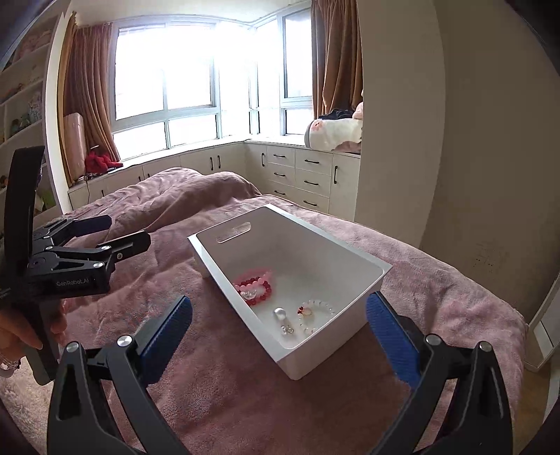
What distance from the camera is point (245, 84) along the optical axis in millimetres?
2435

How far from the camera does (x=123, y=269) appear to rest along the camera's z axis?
1.320 ft

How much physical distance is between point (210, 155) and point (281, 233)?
5.849 feet

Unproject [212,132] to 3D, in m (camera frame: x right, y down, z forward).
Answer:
(-0.869, -1.291, 2.454)

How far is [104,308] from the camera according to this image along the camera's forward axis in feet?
1.010

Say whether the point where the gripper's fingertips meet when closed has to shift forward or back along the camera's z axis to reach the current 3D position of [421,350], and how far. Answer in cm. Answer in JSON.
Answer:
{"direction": "back", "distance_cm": 6.9}

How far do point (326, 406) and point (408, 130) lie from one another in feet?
3.113

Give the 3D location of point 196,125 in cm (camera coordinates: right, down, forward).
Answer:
(-103.1, -132.8, 226.8)

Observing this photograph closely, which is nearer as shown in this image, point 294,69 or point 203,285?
point 203,285

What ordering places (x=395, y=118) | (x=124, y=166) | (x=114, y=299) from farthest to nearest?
(x=124, y=166) → (x=395, y=118) → (x=114, y=299)

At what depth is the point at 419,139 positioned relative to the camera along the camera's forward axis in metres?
0.685

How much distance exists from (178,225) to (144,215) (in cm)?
14.1

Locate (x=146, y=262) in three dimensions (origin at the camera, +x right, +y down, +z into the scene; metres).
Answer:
(-0.314, 0.070, 0.432)

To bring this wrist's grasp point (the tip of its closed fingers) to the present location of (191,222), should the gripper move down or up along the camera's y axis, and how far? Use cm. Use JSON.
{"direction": "up", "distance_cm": 6.7}

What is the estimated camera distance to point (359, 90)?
4.640 feet

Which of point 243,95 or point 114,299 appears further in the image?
point 243,95

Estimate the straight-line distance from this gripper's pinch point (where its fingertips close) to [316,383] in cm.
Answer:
18.2

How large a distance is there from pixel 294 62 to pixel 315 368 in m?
2.697

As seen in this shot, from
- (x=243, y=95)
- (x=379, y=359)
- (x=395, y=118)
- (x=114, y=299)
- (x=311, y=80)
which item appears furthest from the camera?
(x=243, y=95)

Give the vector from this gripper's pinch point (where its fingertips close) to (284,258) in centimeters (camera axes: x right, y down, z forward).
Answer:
(0.8, 1.7, 31.7)

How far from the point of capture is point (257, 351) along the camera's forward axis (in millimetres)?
269

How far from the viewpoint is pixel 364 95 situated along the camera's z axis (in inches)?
30.39

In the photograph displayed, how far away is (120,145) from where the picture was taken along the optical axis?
169.7 cm

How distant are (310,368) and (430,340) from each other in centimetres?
21.0

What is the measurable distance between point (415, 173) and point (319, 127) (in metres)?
0.854

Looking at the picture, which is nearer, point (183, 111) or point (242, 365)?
point (242, 365)

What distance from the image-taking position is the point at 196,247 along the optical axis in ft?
1.121
